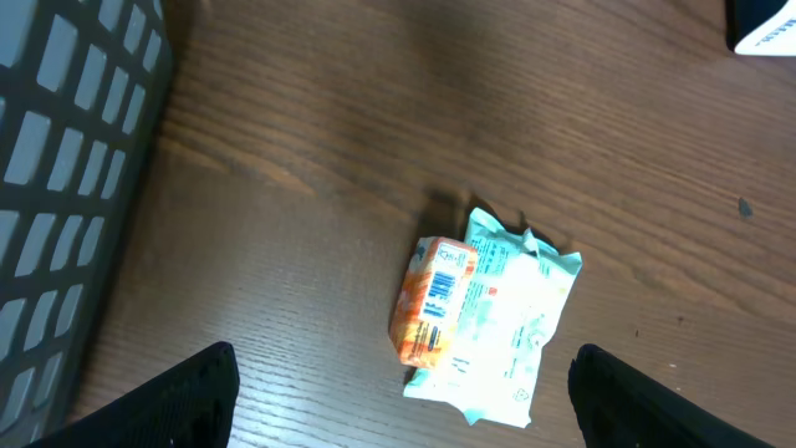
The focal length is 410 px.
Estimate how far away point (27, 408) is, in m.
0.19
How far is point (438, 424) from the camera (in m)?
0.28
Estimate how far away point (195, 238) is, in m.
0.26
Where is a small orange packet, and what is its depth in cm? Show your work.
Position in the image: (443, 263)
Opposite edges: (411, 364), (451, 238)
Span in the image = √((451 − 411)² + (364 − 238)²) = 132 px
Real span ≈ 7.4 cm
Depth = focal length × real span ÷ span in the image = 410 × 7.4 ÷ 132 = 23.0 cm
